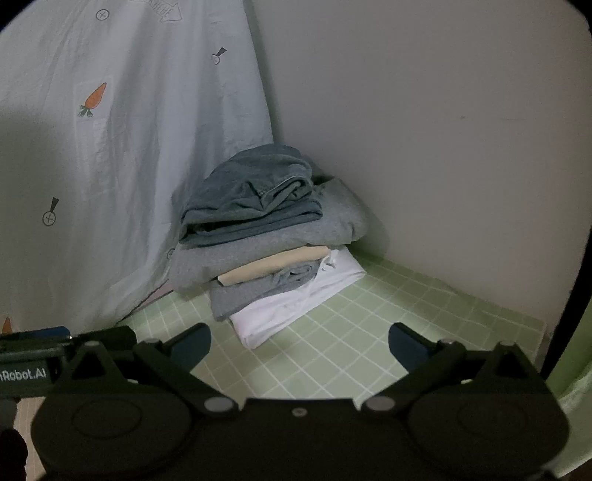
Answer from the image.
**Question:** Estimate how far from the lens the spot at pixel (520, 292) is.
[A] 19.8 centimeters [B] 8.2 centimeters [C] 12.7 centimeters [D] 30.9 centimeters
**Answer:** D

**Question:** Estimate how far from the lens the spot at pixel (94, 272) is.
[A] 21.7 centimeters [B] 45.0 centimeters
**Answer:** B

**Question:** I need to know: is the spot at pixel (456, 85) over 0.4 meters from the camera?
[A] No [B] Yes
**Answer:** A

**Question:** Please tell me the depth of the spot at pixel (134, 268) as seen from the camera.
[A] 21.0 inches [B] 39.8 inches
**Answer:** A

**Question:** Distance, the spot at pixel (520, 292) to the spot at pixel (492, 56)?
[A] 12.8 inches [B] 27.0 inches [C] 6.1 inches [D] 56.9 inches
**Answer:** A

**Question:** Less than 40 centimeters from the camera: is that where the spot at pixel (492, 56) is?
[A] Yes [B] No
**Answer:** A

